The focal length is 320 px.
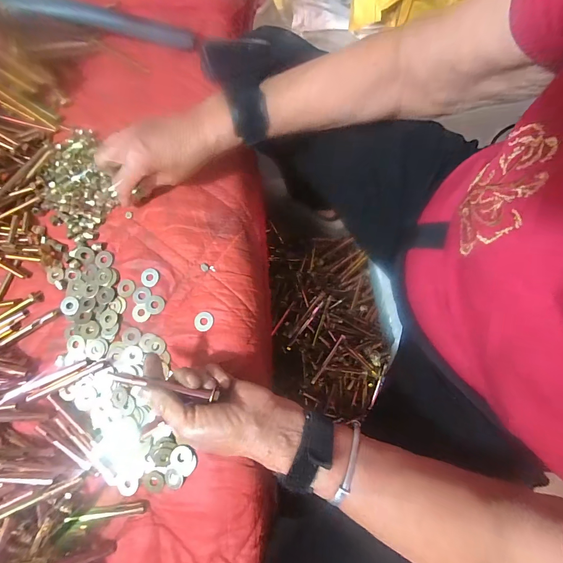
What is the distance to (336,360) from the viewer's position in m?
0.61

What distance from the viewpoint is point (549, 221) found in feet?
0.70

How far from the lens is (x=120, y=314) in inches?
14.60

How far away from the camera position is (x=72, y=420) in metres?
0.34

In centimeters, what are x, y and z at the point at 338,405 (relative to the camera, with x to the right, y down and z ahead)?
(12.7, 27.8, 72.3)

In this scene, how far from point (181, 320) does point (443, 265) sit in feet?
0.94

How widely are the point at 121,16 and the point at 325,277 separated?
0.54 meters

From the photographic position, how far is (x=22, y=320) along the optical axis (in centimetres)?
37.3

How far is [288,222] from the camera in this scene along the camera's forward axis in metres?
0.86

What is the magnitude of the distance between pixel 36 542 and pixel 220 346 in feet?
0.77

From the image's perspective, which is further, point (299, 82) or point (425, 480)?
point (299, 82)

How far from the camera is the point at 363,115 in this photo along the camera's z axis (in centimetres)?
33.1

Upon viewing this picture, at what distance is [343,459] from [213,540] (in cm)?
16.3

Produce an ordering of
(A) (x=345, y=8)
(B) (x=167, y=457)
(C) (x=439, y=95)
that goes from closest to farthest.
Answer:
(C) (x=439, y=95) < (B) (x=167, y=457) < (A) (x=345, y=8)

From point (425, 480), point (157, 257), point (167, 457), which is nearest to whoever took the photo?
point (425, 480)

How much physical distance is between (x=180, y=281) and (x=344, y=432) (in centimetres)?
23.8

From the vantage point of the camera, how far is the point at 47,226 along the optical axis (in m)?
0.39

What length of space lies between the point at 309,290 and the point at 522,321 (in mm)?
423

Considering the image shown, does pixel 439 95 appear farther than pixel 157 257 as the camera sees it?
No

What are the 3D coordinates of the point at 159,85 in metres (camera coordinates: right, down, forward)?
(-0.170, -0.272, 0.443)

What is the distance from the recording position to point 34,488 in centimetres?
30.7

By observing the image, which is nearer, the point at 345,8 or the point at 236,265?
the point at 236,265

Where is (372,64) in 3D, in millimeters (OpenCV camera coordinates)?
(82, -198, 297)
